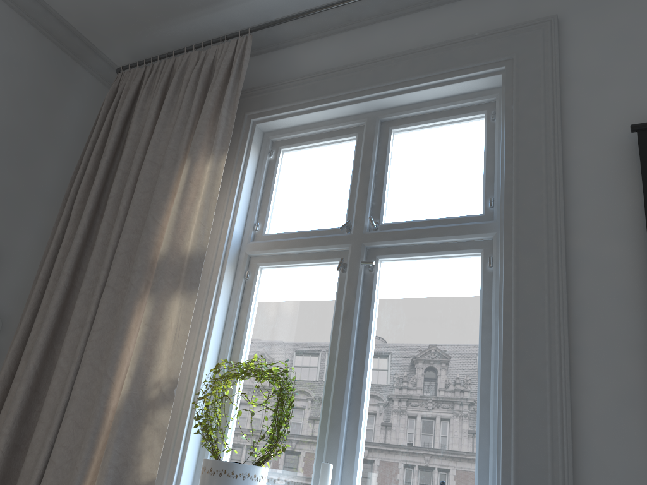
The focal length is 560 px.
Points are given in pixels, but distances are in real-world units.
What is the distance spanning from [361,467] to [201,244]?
3.03ft

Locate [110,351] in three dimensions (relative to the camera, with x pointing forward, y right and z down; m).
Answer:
(1.88, -0.72, 0.33)

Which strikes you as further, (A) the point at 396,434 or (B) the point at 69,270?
(B) the point at 69,270

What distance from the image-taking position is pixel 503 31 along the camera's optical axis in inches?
79.4

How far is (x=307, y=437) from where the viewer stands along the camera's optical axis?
6.21 feet

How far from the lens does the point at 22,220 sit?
8.36 ft

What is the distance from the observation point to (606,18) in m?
1.87

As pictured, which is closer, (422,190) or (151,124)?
(422,190)

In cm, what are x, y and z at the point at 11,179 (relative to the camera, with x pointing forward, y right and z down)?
(251, -140, -33)

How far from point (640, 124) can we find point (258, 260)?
1.41 m

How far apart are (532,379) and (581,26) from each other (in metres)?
1.22

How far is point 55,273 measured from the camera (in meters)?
2.27

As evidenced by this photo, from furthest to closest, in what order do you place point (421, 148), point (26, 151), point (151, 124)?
point (26, 151) > point (151, 124) > point (421, 148)

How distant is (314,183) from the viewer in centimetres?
233

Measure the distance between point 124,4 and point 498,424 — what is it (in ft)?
7.71

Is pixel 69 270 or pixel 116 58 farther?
pixel 116 58

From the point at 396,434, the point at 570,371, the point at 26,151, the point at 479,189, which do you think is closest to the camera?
the point at 570,371

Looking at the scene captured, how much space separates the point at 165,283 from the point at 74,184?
0.82 meters

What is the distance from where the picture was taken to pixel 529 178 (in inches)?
68.7

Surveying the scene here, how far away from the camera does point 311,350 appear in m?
2.02

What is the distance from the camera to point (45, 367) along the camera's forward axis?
209 centimetres

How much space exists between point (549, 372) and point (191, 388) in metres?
1.21

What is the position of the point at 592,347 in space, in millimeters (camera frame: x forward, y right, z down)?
(1493, 716, 253)
